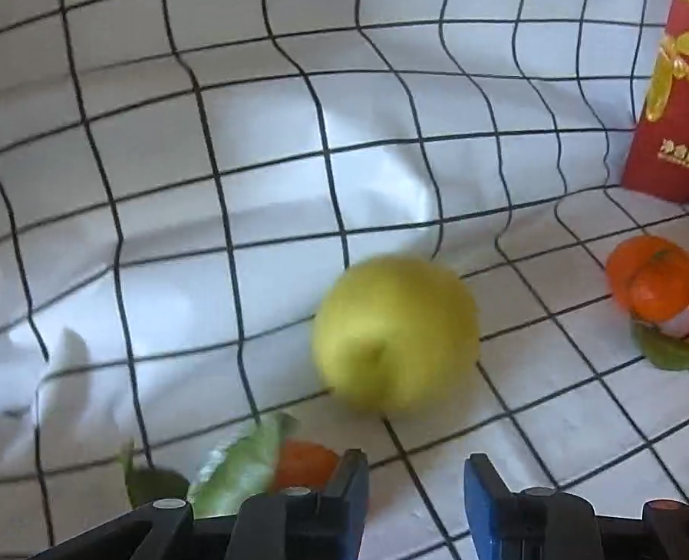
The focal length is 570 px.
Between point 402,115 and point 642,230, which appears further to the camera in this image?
point 642,230

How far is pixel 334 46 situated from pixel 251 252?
11.0 centimetres

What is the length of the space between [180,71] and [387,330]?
5.46 inches

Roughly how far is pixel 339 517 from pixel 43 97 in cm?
20.0

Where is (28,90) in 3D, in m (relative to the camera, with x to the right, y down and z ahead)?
(-0.136, -0.082, 0.208)

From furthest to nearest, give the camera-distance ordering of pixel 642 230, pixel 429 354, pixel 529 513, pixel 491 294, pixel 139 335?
pixel 642 230 → pixel 491 294 → pixel 139 335 → pixel 429 354 → pixel 529 513

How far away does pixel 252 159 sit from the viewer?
0.236 meters

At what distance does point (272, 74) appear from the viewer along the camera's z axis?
0.233 metres

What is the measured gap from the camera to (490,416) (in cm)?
21.8

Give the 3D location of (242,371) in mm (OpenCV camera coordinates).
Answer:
(-43, 37, 233)

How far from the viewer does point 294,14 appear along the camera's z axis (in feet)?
0.849

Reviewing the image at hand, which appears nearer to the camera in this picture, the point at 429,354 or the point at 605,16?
the point at 429,354

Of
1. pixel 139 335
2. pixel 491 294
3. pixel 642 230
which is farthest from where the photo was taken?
pixel 642 230

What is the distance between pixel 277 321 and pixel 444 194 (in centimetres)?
9.5

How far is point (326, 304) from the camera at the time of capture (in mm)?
200

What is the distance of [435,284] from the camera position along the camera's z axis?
19.7 centimetres

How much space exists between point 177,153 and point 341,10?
0.111m

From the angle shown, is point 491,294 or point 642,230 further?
point 642,230

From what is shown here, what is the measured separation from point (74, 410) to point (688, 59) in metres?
0.348

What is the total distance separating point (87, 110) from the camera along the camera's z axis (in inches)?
8.19

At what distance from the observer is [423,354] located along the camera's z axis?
191 mm

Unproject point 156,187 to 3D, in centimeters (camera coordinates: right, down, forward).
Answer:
(-8.0, -4.0, 23.3)

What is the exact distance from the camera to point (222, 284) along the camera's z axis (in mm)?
226
